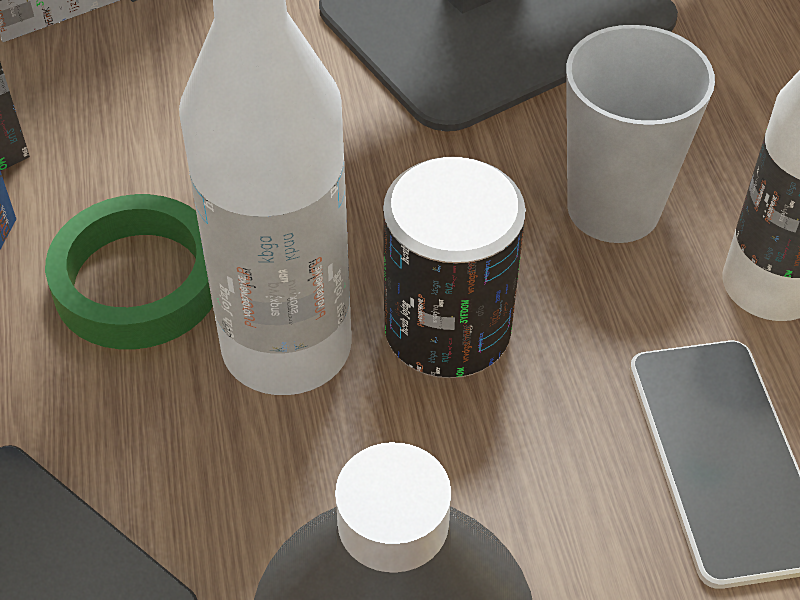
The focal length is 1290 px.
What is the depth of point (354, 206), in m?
0.82
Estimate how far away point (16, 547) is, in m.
0.66
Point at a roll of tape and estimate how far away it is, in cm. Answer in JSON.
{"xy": [111, 228], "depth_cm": 79.1}
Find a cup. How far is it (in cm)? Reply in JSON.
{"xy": [625, 151], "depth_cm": 72.7}
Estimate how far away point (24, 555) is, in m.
0.66
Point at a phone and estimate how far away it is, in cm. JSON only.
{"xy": [723, 461], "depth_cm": 69.4}
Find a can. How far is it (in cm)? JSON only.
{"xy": [451, 265], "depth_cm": 65.5}
